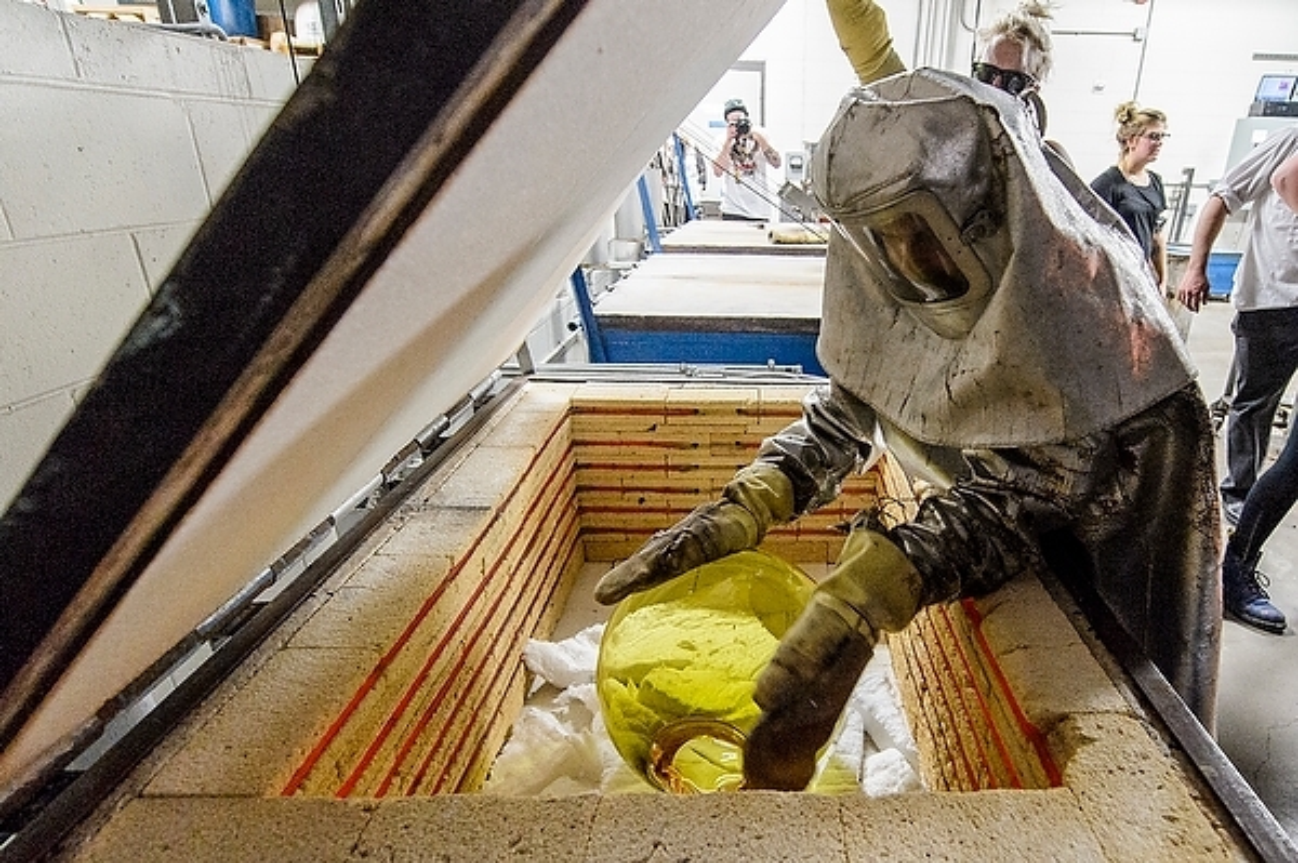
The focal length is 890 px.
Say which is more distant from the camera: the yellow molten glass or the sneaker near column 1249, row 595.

The sneaker

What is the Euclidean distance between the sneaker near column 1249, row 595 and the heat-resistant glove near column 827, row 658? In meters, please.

Roughly 2.080m

